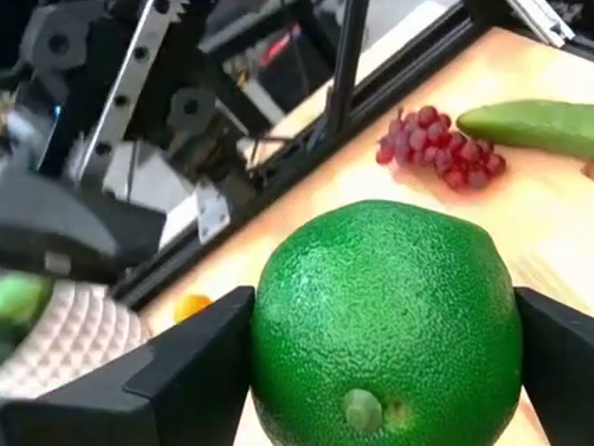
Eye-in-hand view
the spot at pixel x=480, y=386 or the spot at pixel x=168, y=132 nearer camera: the spot at pixel x=480, y=386
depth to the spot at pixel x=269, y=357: 8.8 cm
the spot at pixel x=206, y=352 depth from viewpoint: 7.6 cm
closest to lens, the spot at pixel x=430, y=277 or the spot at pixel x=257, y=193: the spot at pixel x=430, y=277
